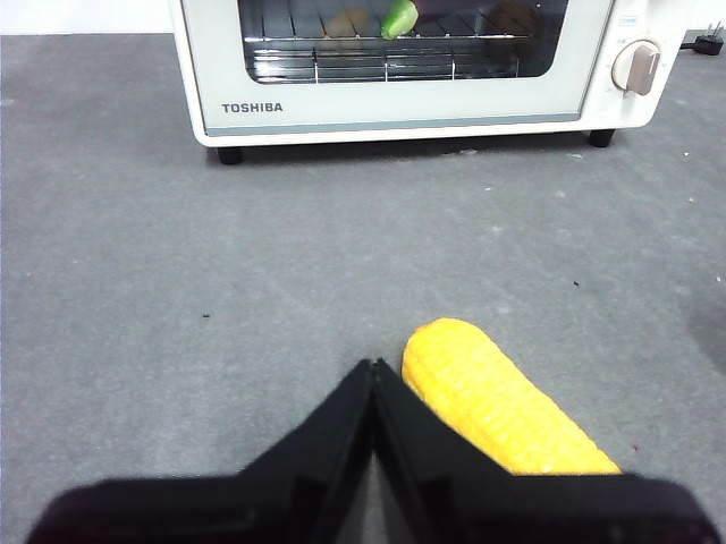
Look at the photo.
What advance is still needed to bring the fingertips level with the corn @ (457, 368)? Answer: around 7.7 centimetres
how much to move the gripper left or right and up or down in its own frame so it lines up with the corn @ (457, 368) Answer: right: 3.4 centimetres, down: 3.9 centimetres
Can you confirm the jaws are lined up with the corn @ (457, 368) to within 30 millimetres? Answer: no
